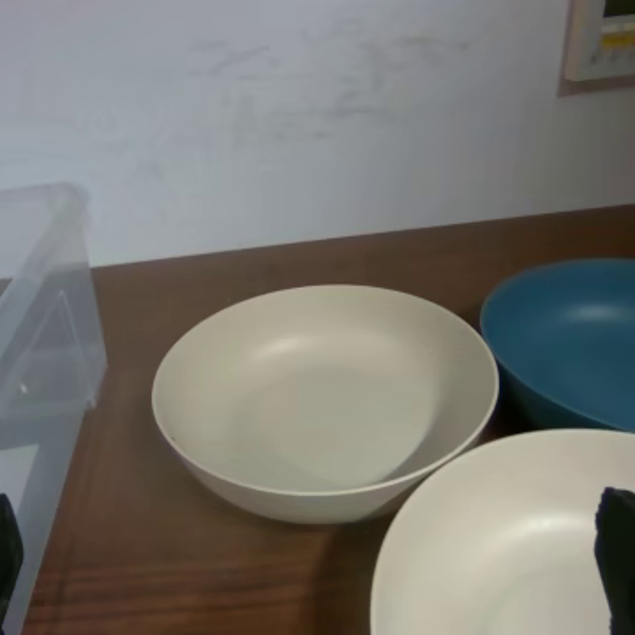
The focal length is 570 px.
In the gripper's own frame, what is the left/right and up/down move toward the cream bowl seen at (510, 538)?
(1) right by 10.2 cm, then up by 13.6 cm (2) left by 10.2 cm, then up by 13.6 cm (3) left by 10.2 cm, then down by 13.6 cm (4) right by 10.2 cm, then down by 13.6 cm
4

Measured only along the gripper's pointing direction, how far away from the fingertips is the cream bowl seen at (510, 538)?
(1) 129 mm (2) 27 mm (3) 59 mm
1

